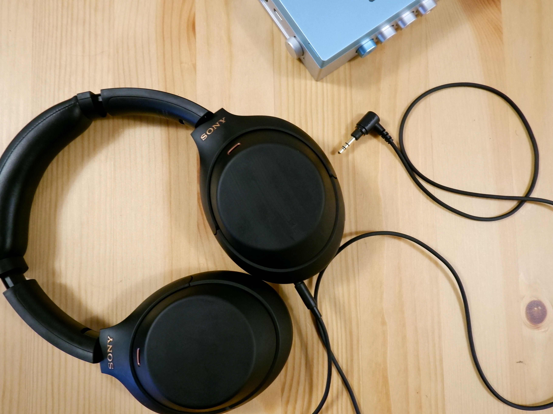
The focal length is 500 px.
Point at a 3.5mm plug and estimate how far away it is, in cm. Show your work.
Pixel: (365, 129)
Edges: (338, 150), (379, 118)
Size in the image = √((379 − 338)² + (150 − 118)²) = 52 px
Physical size ≈ 3.3 cm
Depth = focal length × physical size / size in the image = 500 × 3.3 / 52 = 31.7 cm
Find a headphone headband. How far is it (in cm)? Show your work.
Pixel: (22, 191)
Edges: (15, 309), (103, 90)
Size in the image = √((103 − 15)² + (309 − 90)²) = 236 px
Physical size ≈ 13.1 cm
Depth = focal length × physical size / size in the image = 500 × 13.1 / 236 = 27.8 cm
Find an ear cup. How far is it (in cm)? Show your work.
Pixel: (201, 343)
Edges: (103, 372), (290, 318)
Size in the image = √((290 − 103)² + (372 − 318)²) = 195 px
Physical size ≈ 10.3 cm
Depth = focal length × physical size / size in the image = 500 × 10.3 / 195 = 26.4 cm
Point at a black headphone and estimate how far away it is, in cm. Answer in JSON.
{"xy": [198, 309], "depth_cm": 26.4}
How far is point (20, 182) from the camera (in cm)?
27.7
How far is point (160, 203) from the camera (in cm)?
31.6
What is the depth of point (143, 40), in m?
0.33
